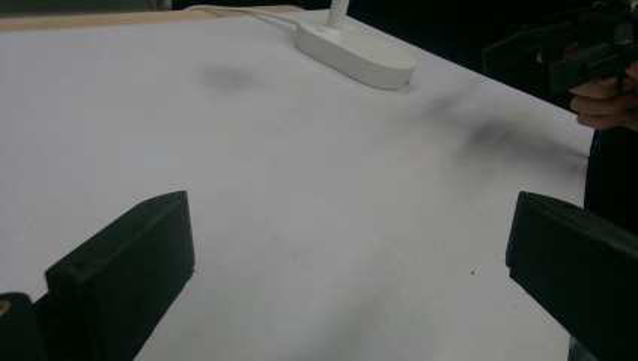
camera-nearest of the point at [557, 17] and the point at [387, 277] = point at [387, 277]
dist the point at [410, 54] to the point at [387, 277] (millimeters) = 340
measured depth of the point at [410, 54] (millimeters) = 436
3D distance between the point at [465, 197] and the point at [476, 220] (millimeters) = 26
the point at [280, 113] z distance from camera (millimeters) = 309
